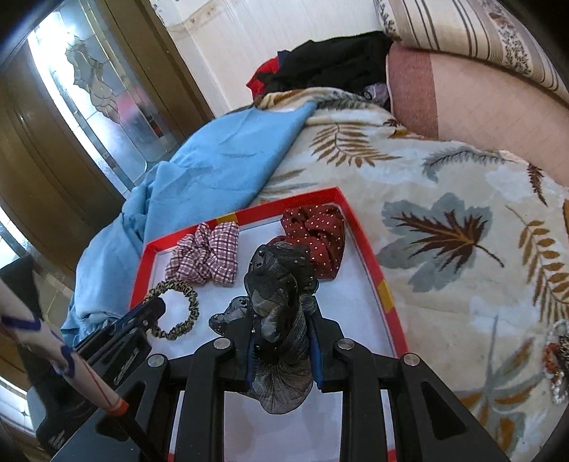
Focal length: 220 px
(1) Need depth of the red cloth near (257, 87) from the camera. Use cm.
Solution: Around 63.7 centimeters
